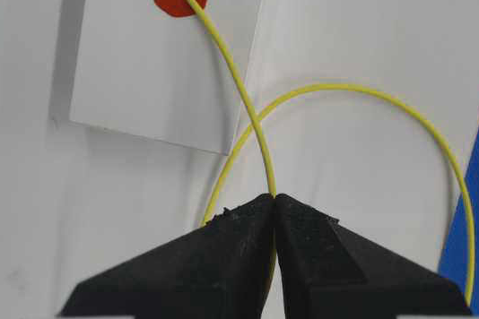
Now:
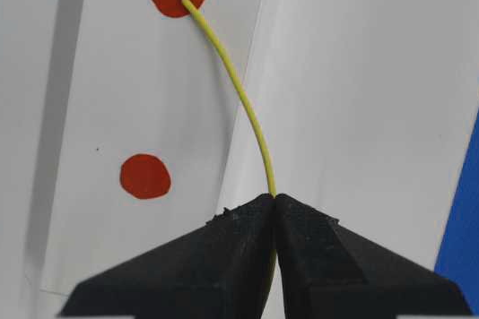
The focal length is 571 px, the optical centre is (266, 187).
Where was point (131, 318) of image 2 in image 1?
on the gripper
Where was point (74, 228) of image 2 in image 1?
[105, 51]
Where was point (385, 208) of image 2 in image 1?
[427, 48]
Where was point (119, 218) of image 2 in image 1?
[152, 39]
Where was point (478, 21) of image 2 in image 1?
out of view
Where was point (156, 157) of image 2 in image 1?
out of view
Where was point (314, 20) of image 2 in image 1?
out of view
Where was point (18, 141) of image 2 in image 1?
out of view
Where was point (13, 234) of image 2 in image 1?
[39, 72]
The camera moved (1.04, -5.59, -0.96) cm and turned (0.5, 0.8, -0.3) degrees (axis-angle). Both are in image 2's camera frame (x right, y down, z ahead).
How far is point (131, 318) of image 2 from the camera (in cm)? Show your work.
In image 1: it moves with the camera, so can't triangulate
Depth by eye ≈ 7.1 cm
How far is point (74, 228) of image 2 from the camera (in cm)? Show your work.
In image 1: (105, 51)
Lens distortion: small
Without the rotation = (105, 51) rotated by (-0.5, -0.8, 0.3) degrees = (97, 55)
Parallax in y = 55 - 228 = -173 px
Pixels from centre = 55 - 187 = -132 px
Depth = (focal length × move down - pixels from centre × move ahead) / parallax = (571 × (-5.59) - (-132) × (-0.96)) / (-173) = (-3191.89 - 126.72) / (-173) = -3318.61 / (-173) = 19.2 cm
